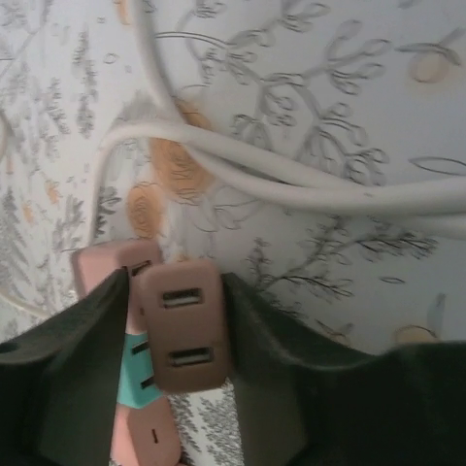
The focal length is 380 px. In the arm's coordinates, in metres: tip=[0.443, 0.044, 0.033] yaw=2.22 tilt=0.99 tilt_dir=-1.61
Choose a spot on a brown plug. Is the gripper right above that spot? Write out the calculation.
Brown plug: pixel (183, 325)
Spot straight below the gripper: (207, 269)
Offset right in the image ≈ 0.023 m, ignoring height (the point only appears left of the landing spot because of the viewpoint)
Offset up in the image ≈ -0.003 m
Image right, in the arm's axes = (cos(yaw), sin(yaw)) = (cos(2.22), sin(2.22)) = (-0.605, 0.797)
Image up, in the arm's axes = (-sin(yaw), cos(yaw)) = (-0.797, -0.605)
Move = offset right * image right + offset up * image up = 0.023 * (-0.605, 0.797) + (-0.003) * (-0.797, -0.605) = (-0.012, 0.020) m
Goal = tip + move = (0.443, 0.044) + (-0.012, 0.020) = (0.431, 0.064) m
Distance to move = sqrt((-0.012)^2 + 0.020^2) = 0.023 m
Lined up (within 0.02 m)? 0.023 >= 0.02, so no
